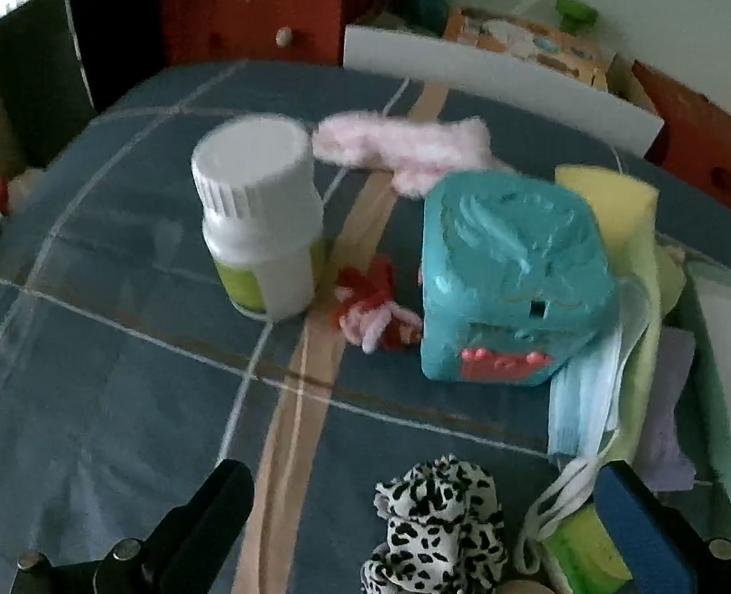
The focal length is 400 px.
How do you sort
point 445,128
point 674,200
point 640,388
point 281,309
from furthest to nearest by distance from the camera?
point 674,200, point 445,128, point 281,309, point 640,388

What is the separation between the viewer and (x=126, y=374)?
0.19 metres

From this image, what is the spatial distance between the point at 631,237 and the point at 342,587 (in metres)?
0.23

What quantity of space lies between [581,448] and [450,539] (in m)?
0.07

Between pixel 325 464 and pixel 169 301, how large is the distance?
13.2 centimetres

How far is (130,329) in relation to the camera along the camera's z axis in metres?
0.21

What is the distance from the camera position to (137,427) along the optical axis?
0.580ft

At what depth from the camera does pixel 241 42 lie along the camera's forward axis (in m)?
0.46

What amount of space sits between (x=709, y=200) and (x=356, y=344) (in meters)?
0.46

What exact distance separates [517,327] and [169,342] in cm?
17.8

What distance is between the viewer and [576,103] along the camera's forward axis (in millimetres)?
394

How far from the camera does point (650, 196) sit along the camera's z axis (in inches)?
8.28

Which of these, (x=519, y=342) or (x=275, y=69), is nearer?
(x=519, y=342)

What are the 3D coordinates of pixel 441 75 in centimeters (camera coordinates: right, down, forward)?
(8.0, -26.8, 42.5)

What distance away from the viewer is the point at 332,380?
0.20 m

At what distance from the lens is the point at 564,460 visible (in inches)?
6.29

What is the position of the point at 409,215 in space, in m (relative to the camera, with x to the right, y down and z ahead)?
(0.028, -0.054, 0.264)

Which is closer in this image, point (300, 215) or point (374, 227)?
point (300, 215)

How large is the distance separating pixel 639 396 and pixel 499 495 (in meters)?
0.08

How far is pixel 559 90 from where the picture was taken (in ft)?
1.28

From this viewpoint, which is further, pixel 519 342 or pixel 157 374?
pixel 157 374

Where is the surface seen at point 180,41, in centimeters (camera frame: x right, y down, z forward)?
(-28.0, -37.7, 45.6)

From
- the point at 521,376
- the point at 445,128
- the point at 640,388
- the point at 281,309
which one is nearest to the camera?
the point at 640,388
